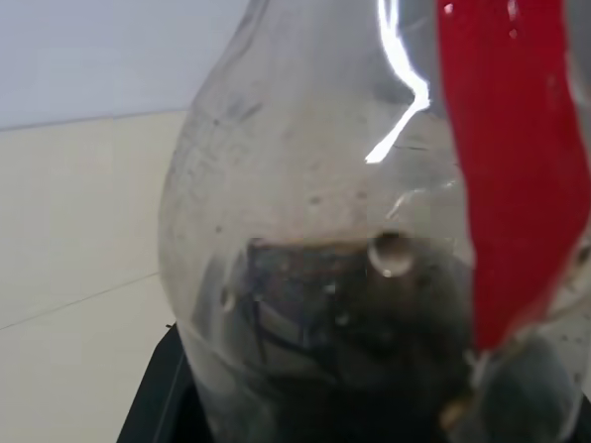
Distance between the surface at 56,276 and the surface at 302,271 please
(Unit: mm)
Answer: 162 millimeters
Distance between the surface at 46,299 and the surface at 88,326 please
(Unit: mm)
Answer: 37 millimeters
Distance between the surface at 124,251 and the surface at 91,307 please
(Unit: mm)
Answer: 55 millimeters
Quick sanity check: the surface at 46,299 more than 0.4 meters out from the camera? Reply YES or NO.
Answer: NO
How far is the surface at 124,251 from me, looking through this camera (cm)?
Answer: 26.0 centimeters
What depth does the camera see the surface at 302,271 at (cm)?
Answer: 16.2 centimeters
